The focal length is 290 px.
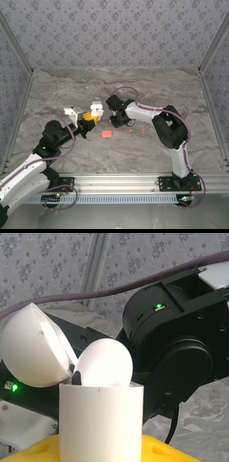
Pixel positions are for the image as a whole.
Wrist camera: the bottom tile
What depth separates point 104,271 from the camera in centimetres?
85.9

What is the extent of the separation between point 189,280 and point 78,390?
0.143 m

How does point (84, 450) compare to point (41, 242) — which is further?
point (41, 242)

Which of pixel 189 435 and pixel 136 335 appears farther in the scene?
pixel 189 435

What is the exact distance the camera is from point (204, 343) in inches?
7.12

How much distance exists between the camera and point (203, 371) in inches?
7.24

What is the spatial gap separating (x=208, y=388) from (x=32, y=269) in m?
0.528

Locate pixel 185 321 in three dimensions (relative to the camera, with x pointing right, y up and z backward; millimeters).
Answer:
(41, 15, -172)

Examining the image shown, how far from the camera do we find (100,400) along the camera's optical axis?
65 mm

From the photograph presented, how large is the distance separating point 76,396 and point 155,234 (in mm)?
750

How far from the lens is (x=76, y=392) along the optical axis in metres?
0.066

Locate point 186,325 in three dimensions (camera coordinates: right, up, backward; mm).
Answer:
(41, 13, -173)

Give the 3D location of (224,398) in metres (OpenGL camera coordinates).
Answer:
(0.241, -0.113, -0.662)

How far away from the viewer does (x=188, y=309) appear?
0.560ft

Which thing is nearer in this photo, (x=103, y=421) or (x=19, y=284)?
(x=103, y=421)

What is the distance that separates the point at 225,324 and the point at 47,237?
66.4 cm

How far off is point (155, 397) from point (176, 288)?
0.232 feet

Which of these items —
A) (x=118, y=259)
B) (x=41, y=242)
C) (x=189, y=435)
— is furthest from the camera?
(x=118, y=259)

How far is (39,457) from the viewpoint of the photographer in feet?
0.237

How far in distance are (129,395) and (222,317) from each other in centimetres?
12.6

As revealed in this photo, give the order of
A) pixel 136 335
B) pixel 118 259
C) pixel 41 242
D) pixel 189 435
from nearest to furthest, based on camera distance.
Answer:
pixel 136 335
pixel 189 435
pixel 41 242
pixel 118 259

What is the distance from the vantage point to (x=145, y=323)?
0.178 metres

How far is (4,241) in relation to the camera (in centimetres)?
64.9
